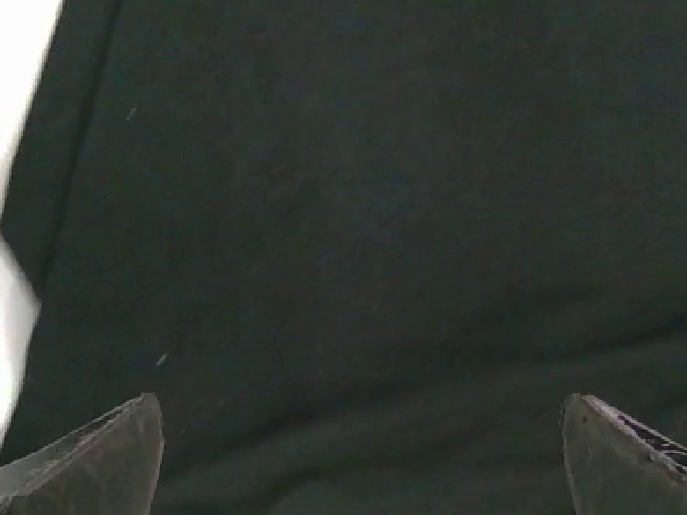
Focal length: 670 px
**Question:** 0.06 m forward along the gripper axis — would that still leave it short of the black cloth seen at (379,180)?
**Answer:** Yes

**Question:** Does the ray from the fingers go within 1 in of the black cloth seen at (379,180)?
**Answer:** No

